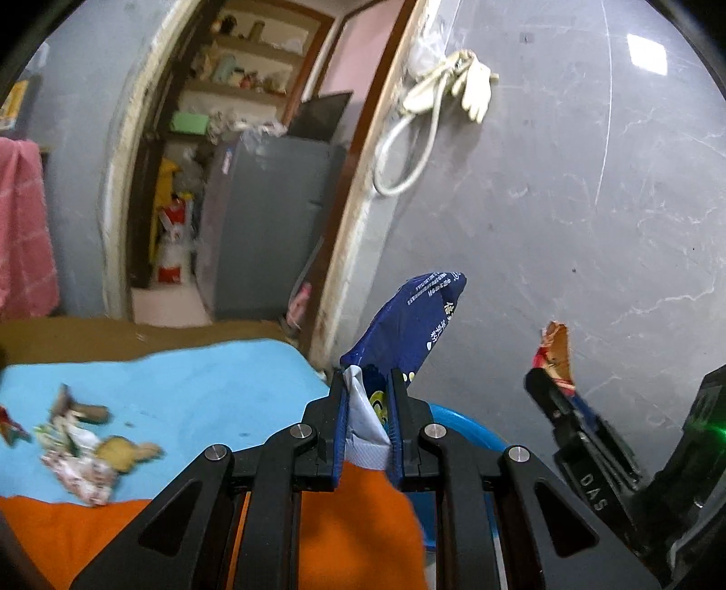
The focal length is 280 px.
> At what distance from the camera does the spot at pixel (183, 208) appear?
about 48.4 in
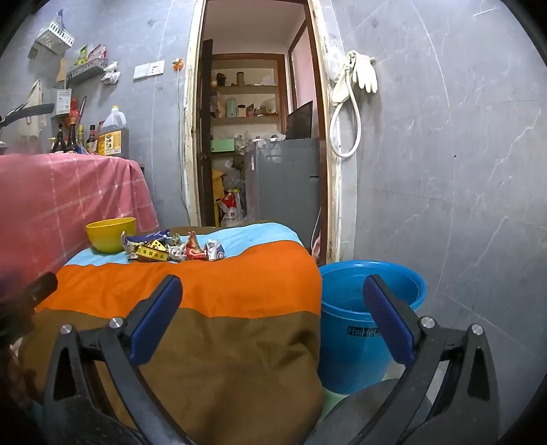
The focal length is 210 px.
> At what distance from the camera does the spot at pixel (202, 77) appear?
about 59.4 in
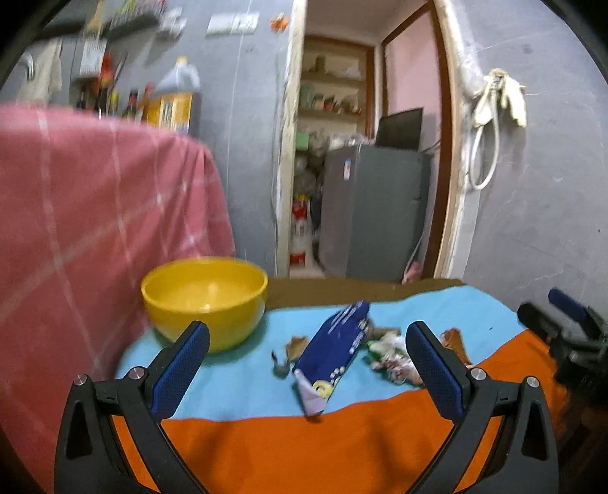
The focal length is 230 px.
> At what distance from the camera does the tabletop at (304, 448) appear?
about 4.6 in
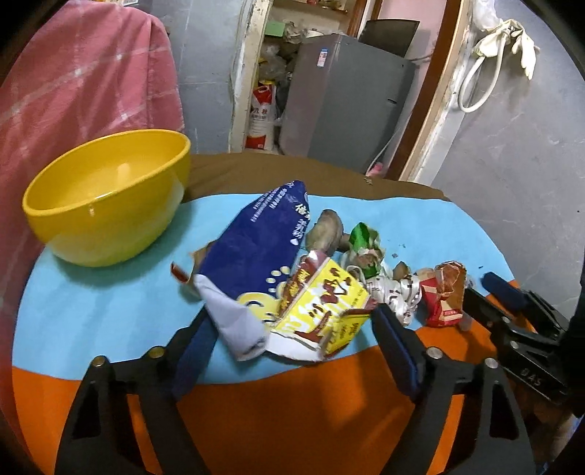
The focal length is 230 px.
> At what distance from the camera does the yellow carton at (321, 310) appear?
about 4.3 in
